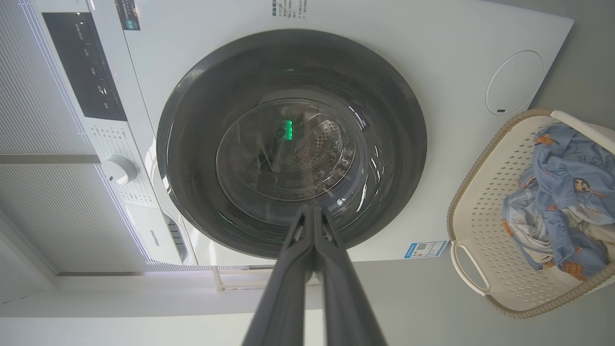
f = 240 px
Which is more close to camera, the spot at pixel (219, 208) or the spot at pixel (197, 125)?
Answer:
The spot at pixel (197, 125) is nearer.
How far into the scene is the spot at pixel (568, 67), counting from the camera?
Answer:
37.4 cm, roughly.
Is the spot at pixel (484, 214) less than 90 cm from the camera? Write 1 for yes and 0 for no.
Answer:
1
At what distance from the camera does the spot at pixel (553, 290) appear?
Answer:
I'd estimate 36.1 cm.
